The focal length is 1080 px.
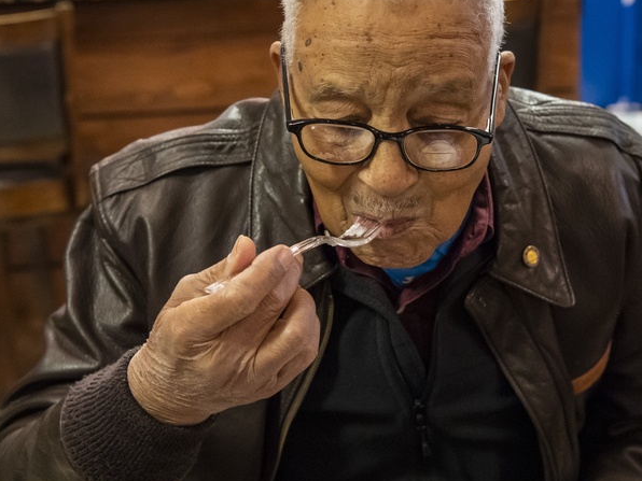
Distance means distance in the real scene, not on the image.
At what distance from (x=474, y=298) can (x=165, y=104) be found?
2.00 metres

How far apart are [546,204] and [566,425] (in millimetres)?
253

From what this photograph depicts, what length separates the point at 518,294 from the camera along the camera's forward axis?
1185mm

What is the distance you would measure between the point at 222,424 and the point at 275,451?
66 mm

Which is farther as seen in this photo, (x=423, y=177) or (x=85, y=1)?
(x=85, y=1)

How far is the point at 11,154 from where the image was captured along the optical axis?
2699 mm

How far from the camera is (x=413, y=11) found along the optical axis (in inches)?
38.0

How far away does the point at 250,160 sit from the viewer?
4.04 ft

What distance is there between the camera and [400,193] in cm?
103

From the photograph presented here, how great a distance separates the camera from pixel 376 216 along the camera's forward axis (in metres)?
1.05

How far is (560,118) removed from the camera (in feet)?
4.28

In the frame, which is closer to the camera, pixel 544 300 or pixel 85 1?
pixel 544 300

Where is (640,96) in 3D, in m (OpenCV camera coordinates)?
(2.11, -0.95, 6.96)

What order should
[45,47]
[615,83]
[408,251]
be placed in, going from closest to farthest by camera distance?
[408,251] < [45,47] < [615,83]

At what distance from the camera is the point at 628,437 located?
1.27 metres

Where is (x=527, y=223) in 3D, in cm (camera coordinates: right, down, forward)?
(23, -2, 120)

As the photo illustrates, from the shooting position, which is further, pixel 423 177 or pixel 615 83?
pixel 615 83

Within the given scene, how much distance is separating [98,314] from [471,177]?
438mm

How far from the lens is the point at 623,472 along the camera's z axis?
1238 mm

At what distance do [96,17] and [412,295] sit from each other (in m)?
2.01

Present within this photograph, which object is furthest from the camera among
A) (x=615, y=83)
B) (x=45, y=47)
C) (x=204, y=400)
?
(x=615, y=83)

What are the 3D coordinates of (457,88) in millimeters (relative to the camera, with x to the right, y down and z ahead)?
(127, -142, 998)

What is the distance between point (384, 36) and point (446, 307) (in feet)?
1.11
